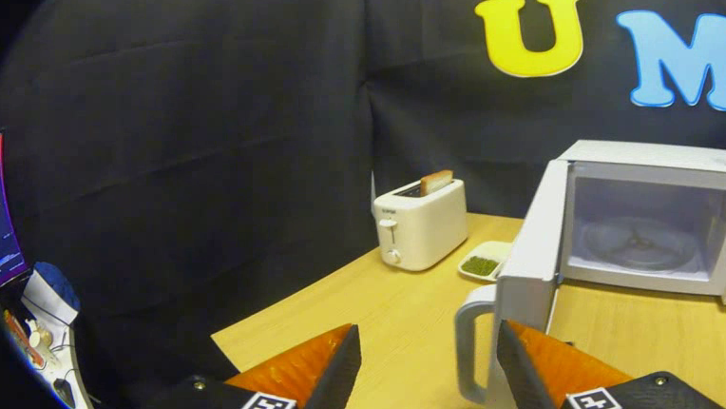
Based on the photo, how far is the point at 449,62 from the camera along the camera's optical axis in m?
0.83

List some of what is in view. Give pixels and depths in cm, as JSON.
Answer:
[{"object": "microwave", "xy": [667, 232], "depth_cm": 38.8}, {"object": "table", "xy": [401, 327], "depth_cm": 45.5}, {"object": "toaster", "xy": [420, 224], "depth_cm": 58.1}, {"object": "food", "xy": [481, 264], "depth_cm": 58.2}, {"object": "handle", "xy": [469, 346], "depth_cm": 20.7}]

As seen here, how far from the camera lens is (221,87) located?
739 mm

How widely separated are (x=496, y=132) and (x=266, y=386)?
88.4 cm

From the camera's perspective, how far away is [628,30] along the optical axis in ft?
1.39

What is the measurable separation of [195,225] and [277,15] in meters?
0.74

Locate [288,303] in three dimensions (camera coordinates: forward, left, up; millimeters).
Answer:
(584, 157, -223)

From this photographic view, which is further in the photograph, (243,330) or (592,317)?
(243,330)

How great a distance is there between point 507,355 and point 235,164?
84.4 centimetres

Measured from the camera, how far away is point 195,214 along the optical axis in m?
0.76

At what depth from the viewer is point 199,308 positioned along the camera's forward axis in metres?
0.77

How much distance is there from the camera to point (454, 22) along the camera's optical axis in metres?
0.78

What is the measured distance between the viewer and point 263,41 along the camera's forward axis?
77.6cm

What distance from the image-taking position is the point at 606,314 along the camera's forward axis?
0.33 meters

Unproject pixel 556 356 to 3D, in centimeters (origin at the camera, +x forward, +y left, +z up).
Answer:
(9.0, -7.1, -6.9)

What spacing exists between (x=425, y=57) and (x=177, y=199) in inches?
34.41

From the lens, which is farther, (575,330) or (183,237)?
(183,237)

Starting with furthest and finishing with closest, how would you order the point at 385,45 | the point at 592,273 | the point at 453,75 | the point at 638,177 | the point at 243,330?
the point at 385,45 → the point at 453,75 → the point at 243,330 → the point at 592,273 → the point at 638,177
